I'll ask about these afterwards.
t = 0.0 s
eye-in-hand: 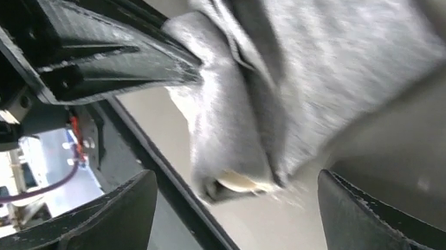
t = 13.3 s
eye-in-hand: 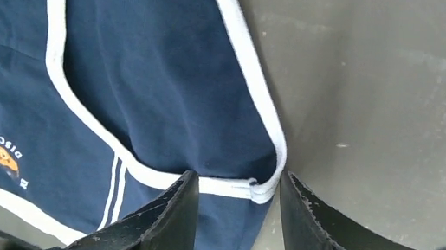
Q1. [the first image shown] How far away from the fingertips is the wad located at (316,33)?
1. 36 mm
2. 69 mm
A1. 2.

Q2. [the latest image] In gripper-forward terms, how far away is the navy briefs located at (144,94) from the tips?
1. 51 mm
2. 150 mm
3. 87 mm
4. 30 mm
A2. 4.

